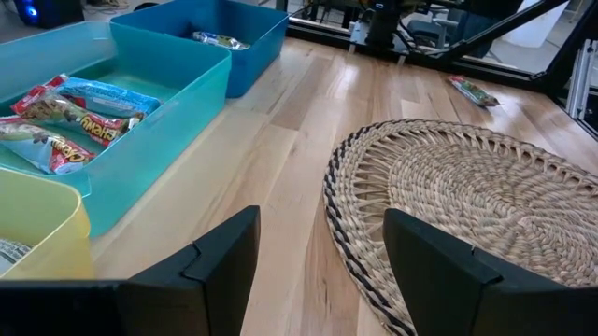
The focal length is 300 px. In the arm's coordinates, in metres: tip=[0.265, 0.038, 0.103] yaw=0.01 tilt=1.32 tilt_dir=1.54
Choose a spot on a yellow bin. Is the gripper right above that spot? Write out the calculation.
Yellow bin: pixel (44, 220)
Going straight down, the gripper lands: below the image
Offset right in the image ≈ -0.152 m
Offset up in the image ≈ 0.047 m
Image right, in the arm's axes = (cos(yaw), sin(yaw)) = (cos(0.01), sin(0.01)) = (1.000, 0.010)
Image up, in the arm's axes = (-sin(yaw), cos(yaw)) = (-0.010, 1.000)
Move = offset right × image right + offset up × image up = -0.152 × (1.000, 0.010) + 0.047 × (-0.010, 1.000) = (-0.152, 0.045) m
Goal = tip + move = (0.265, 0.038) + (-0.152, 0.045) = (0.113, 0.083) m
Length of the move = √((-0.152)² + 0.045²) = 0.159 m
Lined up (within 0.02 m)? 0.159 ≥ 0.02, so no
